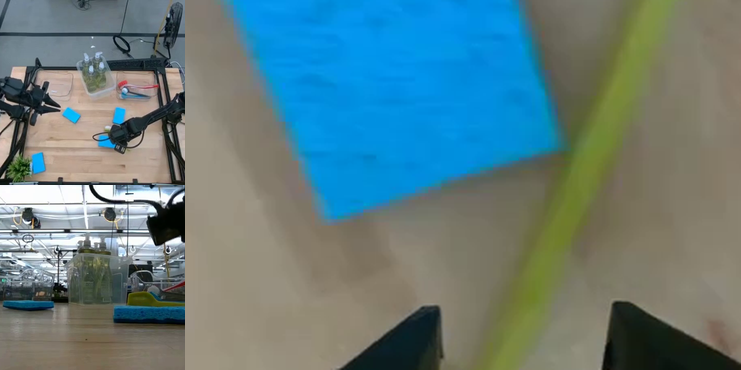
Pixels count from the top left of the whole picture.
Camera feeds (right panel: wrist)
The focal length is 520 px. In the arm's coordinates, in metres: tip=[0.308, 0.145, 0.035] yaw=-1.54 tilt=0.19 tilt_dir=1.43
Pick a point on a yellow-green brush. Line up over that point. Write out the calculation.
Yellow-green brush: pixel (582, 166)
Where the gripper would land: (531, 266)
Error right in the image ≈ 0.012 m
Error up in the image ≈ 0.027 m
Image right, in the arm's axes = (cos(yaw), sin(yaw)) = (cos(-1.54), sin(-1.54)) = (0.031, -1.000)
Image up, in the arm's axes = (-sin(yaw), cos(yaw)) = (1.000, 0.031)
Move = error right × image right + error up × image up = 0.012 × (0.031, -1.000) + 0.027 × (1.000, 0.031) = (0.027, -0.011) m
Goal = tip + move = (0.308, 0.145) + (0.027, -0.011) = (0.335, 0.134) m
Distance to move = √(0.027² + (-0.011)²) = 0.029 m
Already lined up (within 0.02 m)? 0.029 ≥ 0.02, so no
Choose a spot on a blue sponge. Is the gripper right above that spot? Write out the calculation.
Blue sponge: pixel (378, 64)
Where the gripper would land: (531, 266)
Error right in the image ≈ -0.035 m
Error up in the image ≈ 0.051 m
Image right, in the arm's axes = (cos(yaw), sin(yaw)) = (cos(-1.54), sin(-1.54)) = (0.031, -1.000)
Image up, in the arm's axes = (-sin(yaw), cos(yaw)) = (1.000, 0.031)
Move = error right × image right + error up × image up = -0.035 × (0.031, -1.000) + 0.051 × (1.000, 0.031) = (0.050, 0.037) m
Goal = tip + move = (0.308, 0.145) + (0.050, 0.037) = (0.358, 0.182) m
Distance to move = √(0.050² + 0.037²) = 0.062 m
Lined up (within 0.02 m)? 0.062 ≥ 0.02, so no
